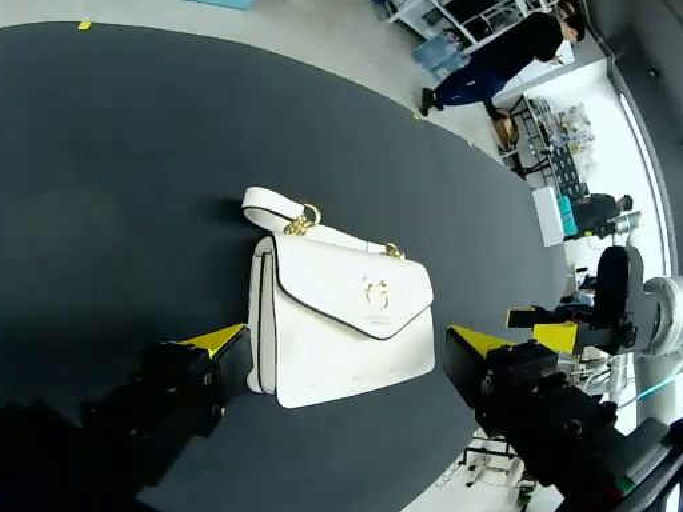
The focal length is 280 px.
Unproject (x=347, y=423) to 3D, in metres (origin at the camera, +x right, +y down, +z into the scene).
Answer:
(0.006, 0.192, 0.283)

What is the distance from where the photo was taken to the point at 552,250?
1417 mm

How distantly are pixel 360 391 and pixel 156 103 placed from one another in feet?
1.081

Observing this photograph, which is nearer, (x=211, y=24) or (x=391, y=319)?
(x=391, y=319)

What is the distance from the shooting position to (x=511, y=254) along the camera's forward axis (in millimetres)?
745

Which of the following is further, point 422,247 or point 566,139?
point 566,139

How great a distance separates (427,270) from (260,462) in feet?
1.144

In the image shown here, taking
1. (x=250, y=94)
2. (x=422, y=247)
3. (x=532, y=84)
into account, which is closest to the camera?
(x=250, y=94)

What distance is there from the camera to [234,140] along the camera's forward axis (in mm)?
254

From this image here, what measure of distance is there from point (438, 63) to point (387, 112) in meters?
3.281

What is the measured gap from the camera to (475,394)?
7.8 centimetres

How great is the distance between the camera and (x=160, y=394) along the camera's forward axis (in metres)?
0.055

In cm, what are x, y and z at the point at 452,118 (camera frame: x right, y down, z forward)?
(135.2, -165.0, 293.2)

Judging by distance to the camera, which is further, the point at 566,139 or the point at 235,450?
the point at 566,139

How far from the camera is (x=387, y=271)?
282 mm

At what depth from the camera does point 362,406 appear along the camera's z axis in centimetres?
30.0

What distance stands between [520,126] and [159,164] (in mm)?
5781

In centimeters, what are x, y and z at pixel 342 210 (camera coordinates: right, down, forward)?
(0.1, -5.5, 33.2)

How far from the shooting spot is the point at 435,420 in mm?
384

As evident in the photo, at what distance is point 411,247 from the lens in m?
0.406

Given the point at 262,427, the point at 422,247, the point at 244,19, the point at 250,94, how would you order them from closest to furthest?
the point at 262,427 → the point at 250,94 → the point at 422,247 → the point at 244,19

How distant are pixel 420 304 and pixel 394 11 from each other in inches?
145.75

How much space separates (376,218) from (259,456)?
316 millimetres
